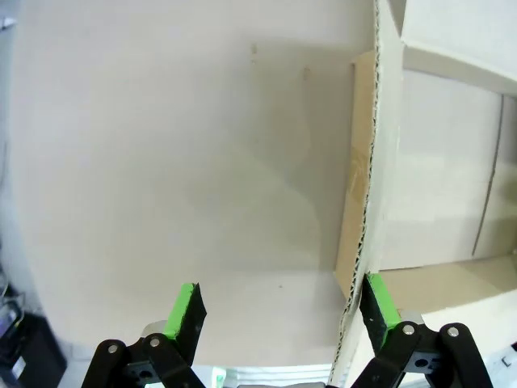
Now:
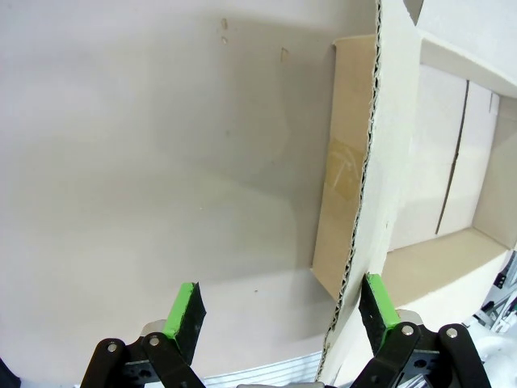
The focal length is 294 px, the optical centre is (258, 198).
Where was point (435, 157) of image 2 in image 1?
[469, 173]
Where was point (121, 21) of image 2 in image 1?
[171, 47]
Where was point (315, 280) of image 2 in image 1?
[336, 283]
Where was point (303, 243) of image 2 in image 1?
[327, 246]
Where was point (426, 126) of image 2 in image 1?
[456, 141]
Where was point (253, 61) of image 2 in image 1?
[278, 80]
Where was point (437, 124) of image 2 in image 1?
[469, 139]
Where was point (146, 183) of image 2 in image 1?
[188, 176]
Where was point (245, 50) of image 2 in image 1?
[271, 70]
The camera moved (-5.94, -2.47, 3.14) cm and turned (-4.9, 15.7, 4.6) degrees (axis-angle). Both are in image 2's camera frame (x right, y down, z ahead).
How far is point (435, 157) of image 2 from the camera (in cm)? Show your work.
Same point in image 1: (469, 173)
Lens distortion: too large to triangulate
Estimated depth ≈ 33.6 cm
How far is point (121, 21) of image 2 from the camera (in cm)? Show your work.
Same point in image 1: (171, 47)
Lens distortion: too large to triangulate
Estimated depth ≈ 18.0 cm
